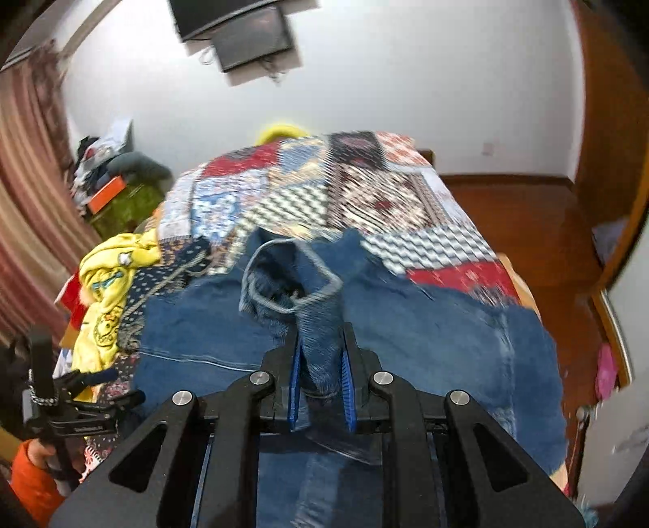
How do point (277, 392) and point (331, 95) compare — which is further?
point (331, 95)

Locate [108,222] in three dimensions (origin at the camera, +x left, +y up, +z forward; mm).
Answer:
(1340, 302, 1160)

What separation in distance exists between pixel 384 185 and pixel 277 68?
1018 millimetres

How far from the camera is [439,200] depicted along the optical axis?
448mm

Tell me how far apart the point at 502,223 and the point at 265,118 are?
1.392 m

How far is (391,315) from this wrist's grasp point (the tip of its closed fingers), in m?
0.158

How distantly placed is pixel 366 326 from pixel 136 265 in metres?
0.579

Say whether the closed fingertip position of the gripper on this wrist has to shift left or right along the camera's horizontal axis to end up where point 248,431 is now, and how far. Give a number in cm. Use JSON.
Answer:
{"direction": "left", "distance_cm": 2.0}

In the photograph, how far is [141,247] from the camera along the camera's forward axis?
56.5cm

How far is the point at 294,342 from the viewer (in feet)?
0.325

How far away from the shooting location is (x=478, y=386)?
17.8cm

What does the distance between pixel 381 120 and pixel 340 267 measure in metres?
1.192

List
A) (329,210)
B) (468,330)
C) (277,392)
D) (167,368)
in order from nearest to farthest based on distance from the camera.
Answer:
(277,392) < (468,330) < (167,368) < (329,210)

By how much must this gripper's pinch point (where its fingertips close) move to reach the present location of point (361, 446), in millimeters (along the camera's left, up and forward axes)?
(-36, -116, 45)

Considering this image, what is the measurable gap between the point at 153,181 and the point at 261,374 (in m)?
1.809

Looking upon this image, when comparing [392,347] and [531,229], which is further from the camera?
[531,229]

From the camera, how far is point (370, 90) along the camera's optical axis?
3.355 ft

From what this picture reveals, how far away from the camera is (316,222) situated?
44.6cm

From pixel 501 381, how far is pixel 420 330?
0.349 ft

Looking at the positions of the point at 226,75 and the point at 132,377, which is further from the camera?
the point at 226,75

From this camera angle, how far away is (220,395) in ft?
0.239

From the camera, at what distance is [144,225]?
3.285 ft

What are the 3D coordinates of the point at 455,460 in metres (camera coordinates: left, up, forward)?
(-0.038, -0.053, 0.046)

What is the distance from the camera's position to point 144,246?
0.570 meters

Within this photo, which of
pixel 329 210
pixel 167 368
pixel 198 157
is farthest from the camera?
pixel 198 157

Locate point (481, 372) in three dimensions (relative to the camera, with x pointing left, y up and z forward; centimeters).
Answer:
(-15.6, -9.7, 18.6)

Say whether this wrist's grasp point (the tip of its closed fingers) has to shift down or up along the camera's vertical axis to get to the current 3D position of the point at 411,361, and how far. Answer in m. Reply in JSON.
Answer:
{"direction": "down", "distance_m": 0.053}
